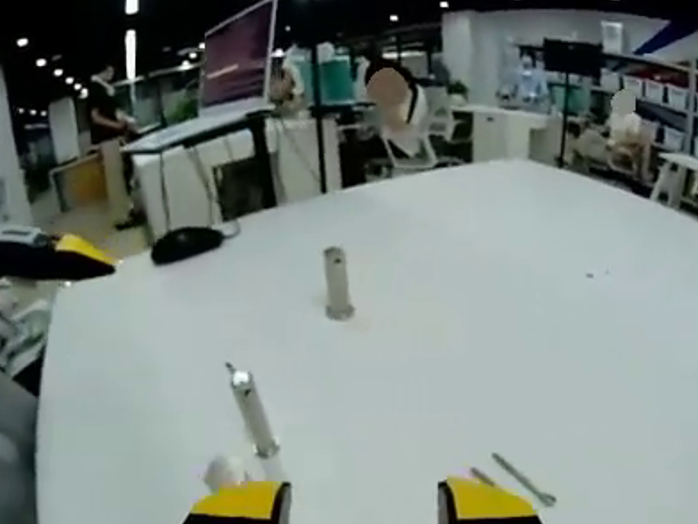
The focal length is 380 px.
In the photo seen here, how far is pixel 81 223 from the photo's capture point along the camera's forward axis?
3634 millimetres

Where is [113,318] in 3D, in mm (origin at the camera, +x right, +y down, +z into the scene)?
(-276, 56, 376)

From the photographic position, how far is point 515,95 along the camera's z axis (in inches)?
166.75

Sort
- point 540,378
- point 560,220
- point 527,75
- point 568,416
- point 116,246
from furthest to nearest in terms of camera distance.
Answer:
point 527,75 > point 116,246 > point 560,220 > point 540,378 > point 568,416

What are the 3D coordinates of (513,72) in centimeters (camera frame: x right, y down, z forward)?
(238.9, -290.9, 474.3)

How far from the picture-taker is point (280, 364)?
11.49 inches

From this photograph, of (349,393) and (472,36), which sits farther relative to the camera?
(472,36)

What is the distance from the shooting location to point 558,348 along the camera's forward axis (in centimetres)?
28.4

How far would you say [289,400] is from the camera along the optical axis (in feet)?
0.838

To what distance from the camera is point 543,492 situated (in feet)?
0.552

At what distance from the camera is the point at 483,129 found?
130.95 inches

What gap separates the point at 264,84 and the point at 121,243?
276.9cm

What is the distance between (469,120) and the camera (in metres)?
3.528

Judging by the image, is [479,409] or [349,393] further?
[349,393]

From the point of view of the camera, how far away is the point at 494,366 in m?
0.273

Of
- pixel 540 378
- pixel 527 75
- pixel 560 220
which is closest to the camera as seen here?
pixel 540 378

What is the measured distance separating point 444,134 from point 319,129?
6.774 ft

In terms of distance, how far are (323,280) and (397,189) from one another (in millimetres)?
373

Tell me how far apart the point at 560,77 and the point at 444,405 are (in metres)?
4.777

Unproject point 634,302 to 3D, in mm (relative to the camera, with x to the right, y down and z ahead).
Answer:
(325, 32, 339)

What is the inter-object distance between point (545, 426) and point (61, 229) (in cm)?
496.6

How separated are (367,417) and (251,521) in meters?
0.172
